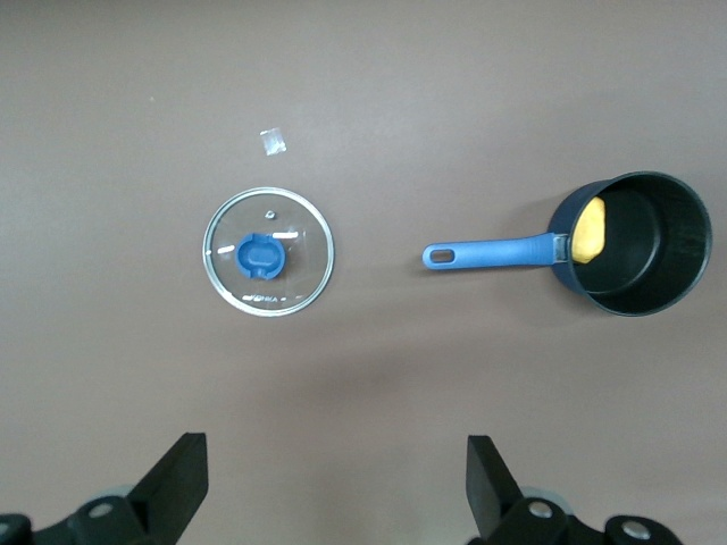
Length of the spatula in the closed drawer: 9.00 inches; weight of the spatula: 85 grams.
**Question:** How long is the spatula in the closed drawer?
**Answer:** The spatula in the closed drawer is 9.00 inches long.

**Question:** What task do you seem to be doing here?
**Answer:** Possibly putting a lid on a pot

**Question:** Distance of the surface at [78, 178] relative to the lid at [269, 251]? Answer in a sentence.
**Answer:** The vector from the lid at [269, 251] to the surface at [78, 178] has a length of 27.0 cm.

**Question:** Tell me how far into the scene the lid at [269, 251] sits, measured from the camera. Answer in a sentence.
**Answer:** From the viewpoint of this photo, the lid at [269, 251] is 54.8 cm away.

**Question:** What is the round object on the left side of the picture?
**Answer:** A glass pot lid

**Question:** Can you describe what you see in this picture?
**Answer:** A blue-handled saucepan with a yellow object inside and a round glass lid with a blue knob lie on a plain greyish surface, with two black gripper fingers at the bottom edge.

